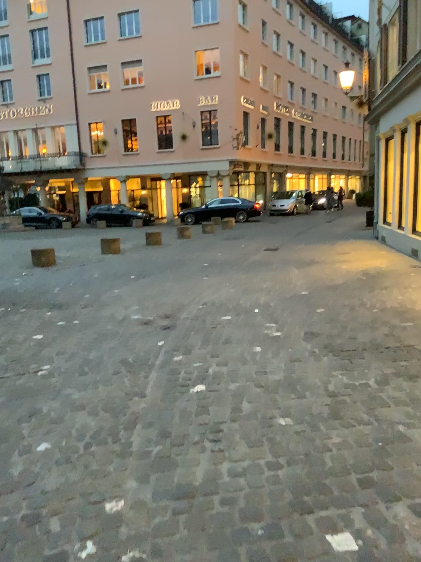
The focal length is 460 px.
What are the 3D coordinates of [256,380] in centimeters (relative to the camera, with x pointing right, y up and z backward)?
(34, -76, -336)

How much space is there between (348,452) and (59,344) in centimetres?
298

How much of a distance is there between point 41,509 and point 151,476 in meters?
0.50

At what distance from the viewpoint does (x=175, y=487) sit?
2141 millimetres

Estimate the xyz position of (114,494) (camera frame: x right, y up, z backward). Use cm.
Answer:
(-44, -100, -212)

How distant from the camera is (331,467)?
223 centimetres

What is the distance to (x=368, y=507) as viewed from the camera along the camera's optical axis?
1933 millimetres

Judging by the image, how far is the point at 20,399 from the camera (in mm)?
3232

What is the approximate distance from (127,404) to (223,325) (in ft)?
6.31

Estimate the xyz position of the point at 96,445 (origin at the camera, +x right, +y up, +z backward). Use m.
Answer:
(-0.62, -0.94, -2.55)

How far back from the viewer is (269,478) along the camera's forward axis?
2.17 meters

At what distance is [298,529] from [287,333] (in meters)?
2.66

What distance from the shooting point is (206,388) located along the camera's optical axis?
3248mm

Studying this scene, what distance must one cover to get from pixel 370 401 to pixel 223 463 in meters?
1.12

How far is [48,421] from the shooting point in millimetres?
2875

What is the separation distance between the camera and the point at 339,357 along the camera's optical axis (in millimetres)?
3709

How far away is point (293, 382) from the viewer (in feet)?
10.7
